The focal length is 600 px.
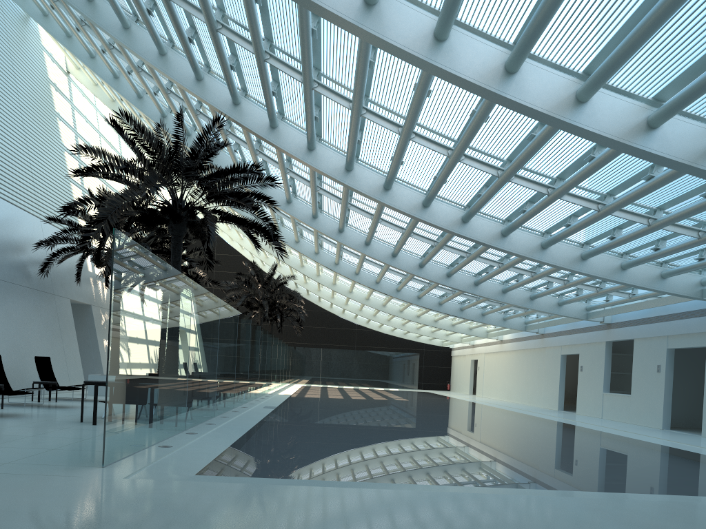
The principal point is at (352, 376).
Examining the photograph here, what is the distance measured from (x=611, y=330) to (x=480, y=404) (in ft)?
26.5

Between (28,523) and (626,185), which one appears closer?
(28,523)

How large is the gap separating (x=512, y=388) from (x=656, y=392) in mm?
13086

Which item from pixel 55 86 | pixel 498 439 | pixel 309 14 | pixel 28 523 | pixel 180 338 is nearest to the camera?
pixel 28 523

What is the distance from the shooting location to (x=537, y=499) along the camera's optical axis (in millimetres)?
6135

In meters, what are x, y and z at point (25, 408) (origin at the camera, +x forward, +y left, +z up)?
(13.35, 7.26, -0.71)

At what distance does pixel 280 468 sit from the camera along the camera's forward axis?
7.42 metres

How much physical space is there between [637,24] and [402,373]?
37117 millimetres

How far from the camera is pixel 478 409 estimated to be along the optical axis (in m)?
22.9

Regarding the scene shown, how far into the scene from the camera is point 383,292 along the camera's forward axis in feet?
84.4

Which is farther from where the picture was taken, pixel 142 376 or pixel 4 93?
pixel 4 93

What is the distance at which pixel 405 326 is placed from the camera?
38007 millimetres

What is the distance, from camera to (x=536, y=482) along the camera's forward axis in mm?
7374

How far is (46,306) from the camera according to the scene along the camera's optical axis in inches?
756

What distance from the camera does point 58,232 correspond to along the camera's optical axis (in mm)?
21150

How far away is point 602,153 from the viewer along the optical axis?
8683 mm

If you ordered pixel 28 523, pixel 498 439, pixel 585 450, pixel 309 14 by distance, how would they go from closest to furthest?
pixel 28 523, pixel 309 14, pixel 585 450, pixel 498 439

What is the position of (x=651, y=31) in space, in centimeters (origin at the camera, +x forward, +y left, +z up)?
(589, -293, 338)

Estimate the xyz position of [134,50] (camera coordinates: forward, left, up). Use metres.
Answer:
(13.20, 4.79, 7.16)

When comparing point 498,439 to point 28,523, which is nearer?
point 28,523

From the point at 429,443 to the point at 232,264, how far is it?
35787 mm

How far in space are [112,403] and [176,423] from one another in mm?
3149

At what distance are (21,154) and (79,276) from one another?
17.1ft
